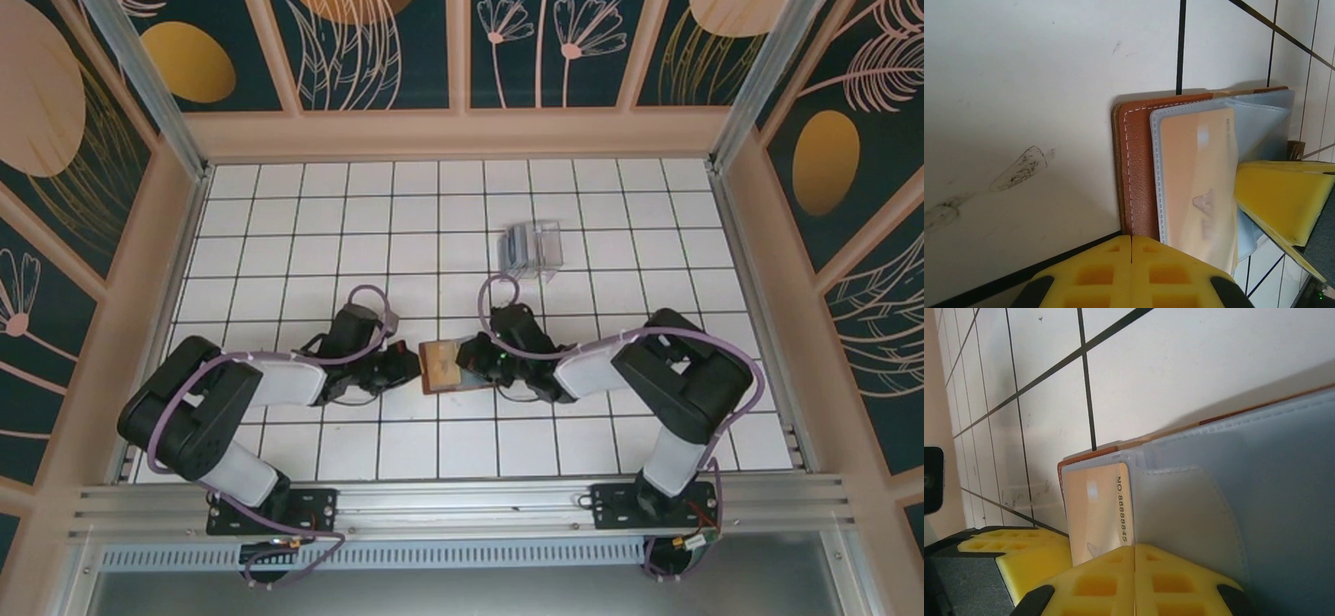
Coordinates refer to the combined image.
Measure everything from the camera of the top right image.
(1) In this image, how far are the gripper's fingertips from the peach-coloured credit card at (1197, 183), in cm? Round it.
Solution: About 4 cm.
